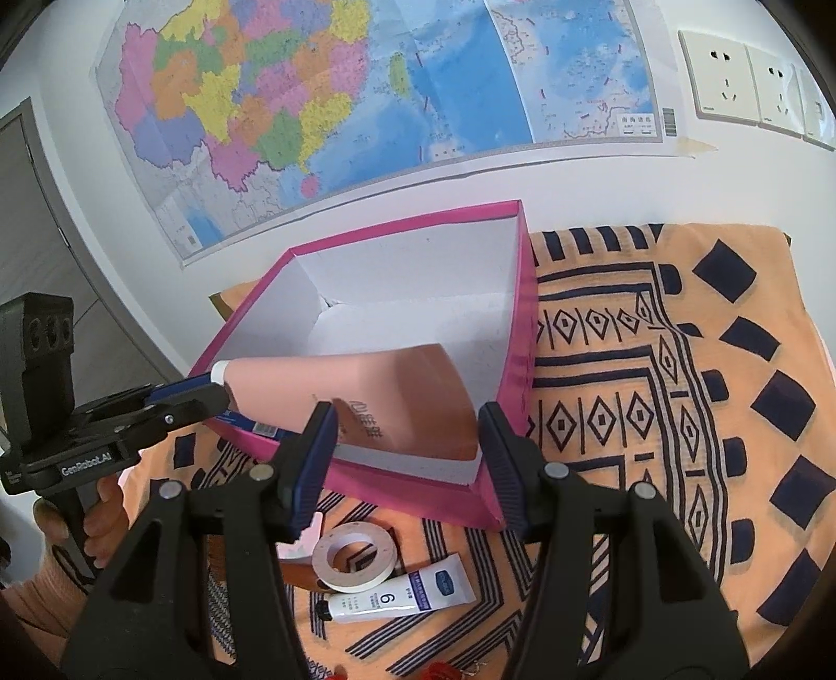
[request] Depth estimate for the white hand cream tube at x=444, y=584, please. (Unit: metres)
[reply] Around 0.151 m
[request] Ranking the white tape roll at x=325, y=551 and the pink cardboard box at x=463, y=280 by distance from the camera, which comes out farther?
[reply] The pink cardboard box
